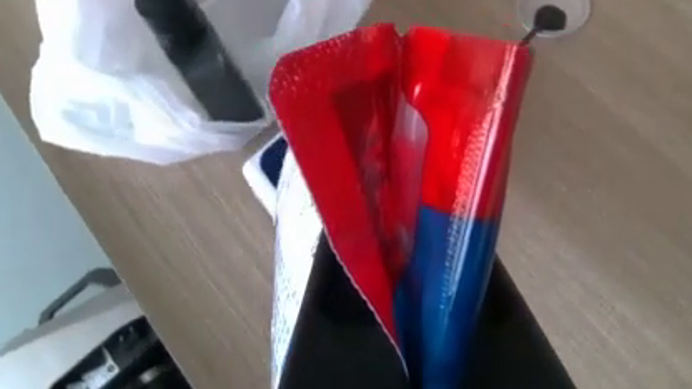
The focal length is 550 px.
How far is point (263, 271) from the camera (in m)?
0.400
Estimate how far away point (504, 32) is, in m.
0.435
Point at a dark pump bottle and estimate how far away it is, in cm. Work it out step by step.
Location: (173, 17)
Edges: (171, 60), (214, 32)
Apparent size = √((214 − 171)² + (60 − 32)²) = 51 px
Actual size ≈ 3.3 cm
Depth = focal length × actual size ÷ apparent size = 550 × 3.3 ÷ 51 = 35.6 cm
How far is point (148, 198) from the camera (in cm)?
43.2
